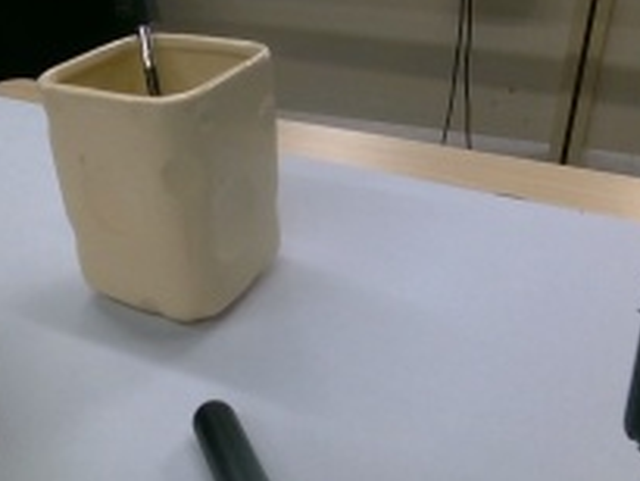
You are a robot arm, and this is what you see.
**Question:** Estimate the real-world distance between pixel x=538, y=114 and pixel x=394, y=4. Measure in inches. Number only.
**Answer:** 15.0

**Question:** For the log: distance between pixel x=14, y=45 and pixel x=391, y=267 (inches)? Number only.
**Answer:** 48.3

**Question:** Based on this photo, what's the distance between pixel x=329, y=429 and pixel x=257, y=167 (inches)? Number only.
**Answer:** 4.6

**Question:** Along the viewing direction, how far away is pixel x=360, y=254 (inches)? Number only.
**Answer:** 13.9

